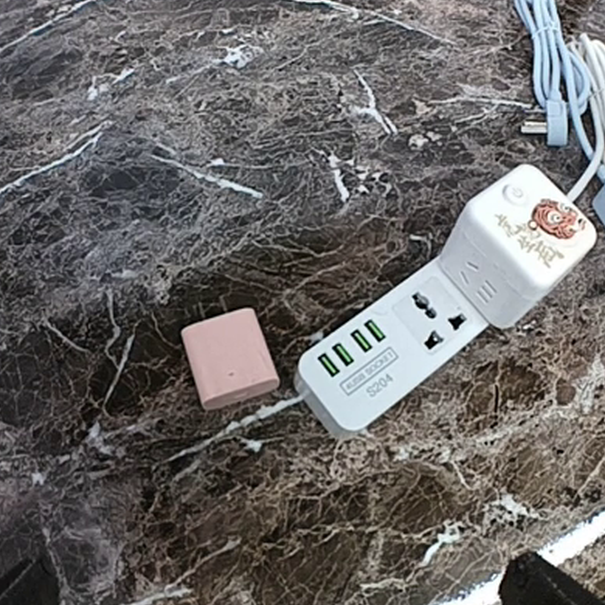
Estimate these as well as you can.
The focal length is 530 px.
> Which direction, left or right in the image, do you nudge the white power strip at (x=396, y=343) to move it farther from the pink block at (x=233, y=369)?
right
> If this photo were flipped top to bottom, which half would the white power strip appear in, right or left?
right
